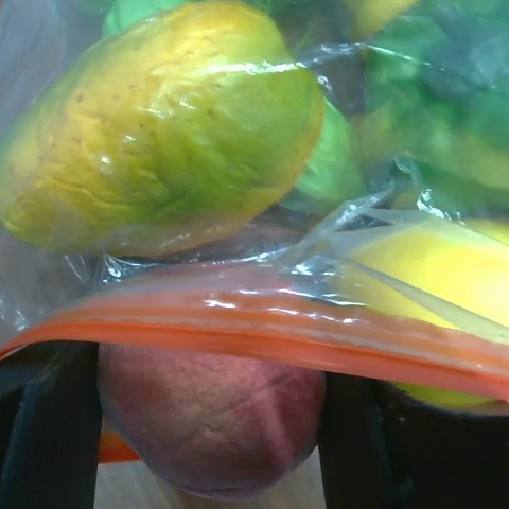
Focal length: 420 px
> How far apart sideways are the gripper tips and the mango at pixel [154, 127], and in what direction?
1.6cm to the left.
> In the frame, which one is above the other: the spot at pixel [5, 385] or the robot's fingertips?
The robot's fingertips.
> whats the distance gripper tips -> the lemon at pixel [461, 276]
Roughly 8.2cm.
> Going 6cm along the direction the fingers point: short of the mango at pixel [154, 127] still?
No.
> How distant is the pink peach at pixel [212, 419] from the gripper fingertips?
Roughly 6.3cm.
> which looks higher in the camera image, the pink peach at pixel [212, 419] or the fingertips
The fingertips.
